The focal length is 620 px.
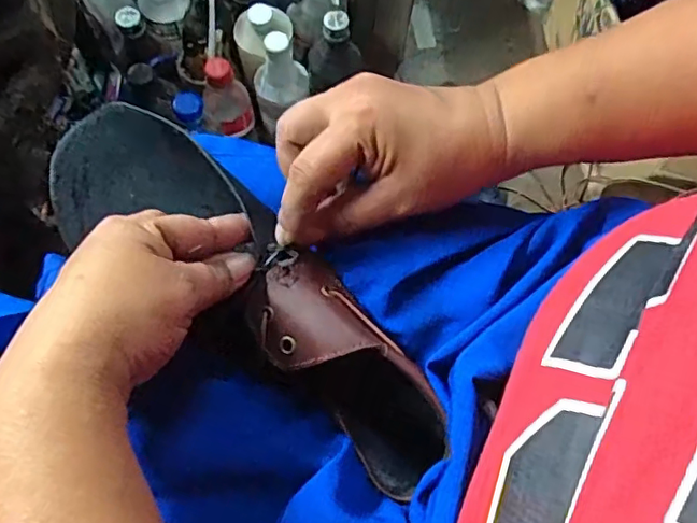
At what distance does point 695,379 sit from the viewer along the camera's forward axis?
0.156 meters

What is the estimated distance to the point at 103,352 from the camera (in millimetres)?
229

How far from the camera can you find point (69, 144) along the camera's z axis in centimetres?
35.9

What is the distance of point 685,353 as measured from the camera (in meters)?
0.161

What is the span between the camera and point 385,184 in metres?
0.303

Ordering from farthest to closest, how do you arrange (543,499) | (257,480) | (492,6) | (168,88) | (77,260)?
1. (492,6)
2. (168,88)
3. (257,480)
4. (77,260)
5. (543,499)

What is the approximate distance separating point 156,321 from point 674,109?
9.87 inches

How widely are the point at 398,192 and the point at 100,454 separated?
176 millimetres

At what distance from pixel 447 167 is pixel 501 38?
28.98 inches

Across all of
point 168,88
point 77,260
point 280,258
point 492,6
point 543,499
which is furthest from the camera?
point 492,6

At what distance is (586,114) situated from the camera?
0.293 meters

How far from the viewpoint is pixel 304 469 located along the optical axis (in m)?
0.293

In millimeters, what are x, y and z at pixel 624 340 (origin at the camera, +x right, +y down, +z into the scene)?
(95, 27, 214)

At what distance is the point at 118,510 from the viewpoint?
0.198 meters

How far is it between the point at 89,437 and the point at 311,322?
133 millimetres

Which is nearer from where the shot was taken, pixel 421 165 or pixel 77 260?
pixel 77 260

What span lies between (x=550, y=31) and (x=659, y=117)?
2.361ft

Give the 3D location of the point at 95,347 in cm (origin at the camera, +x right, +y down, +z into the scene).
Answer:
(-9.3, 3.1, 22.7)

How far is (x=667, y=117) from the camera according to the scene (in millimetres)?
289

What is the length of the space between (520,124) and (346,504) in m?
0.194

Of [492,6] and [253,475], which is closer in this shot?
[253,475]

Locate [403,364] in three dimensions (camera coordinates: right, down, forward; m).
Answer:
(0.028, 0.052, 0.314)

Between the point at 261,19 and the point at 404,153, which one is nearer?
the point at 404,153
